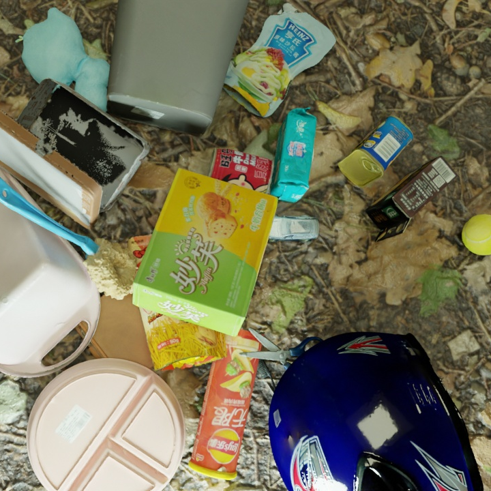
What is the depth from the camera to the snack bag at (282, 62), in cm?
100.6
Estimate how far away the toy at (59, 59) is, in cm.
95.7
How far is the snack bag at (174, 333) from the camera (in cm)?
92.3
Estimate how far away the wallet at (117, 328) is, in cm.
93.1
